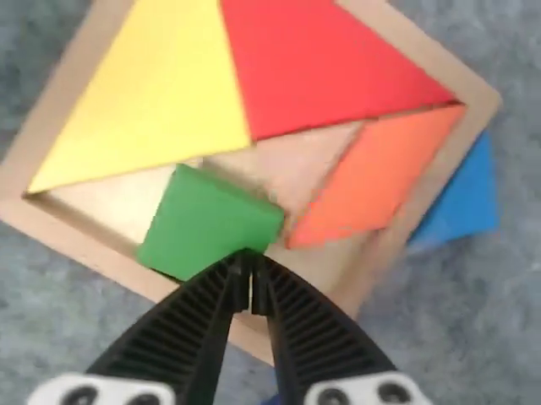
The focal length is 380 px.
- What's the distance from my viewpoint to the tray at pixel (473,105) (inches)?
- Approximately 5.0 inches.
- What's the distance from my viewpoint to the point at (498,22) (inches)?
- Approximately 5.2 inches.
- What's the distance from my viewpoint to the point at (206,59) (inches)?
- Approximately 4.5 inches.
- What's the distance from my viewpoint to the point at (73,339) (inches)?
- Approximately 5.2 inches.
- What's the distance from my viewpoint to the point at (384,213) (inches)?
- Approximately 5.0 inches.
- What's the distance from my viewpoint to the point at (379,165) (inches)?
- Approximately 4.9 inches.
- The point at (52,326): more than 3 inches from the lens or not? Write 1 for yes and 0 for no.
- 1
- At what distance from the camera does the point at (247,112) appear (inches)?
- Looks like 4.6 inches.
